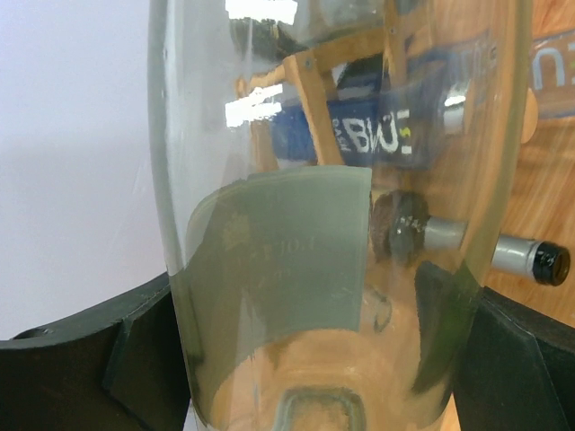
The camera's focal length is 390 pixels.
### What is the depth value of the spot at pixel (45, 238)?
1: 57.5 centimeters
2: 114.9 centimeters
1

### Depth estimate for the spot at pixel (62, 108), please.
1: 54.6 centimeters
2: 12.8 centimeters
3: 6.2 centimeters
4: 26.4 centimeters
1

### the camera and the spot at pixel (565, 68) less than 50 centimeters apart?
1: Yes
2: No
1

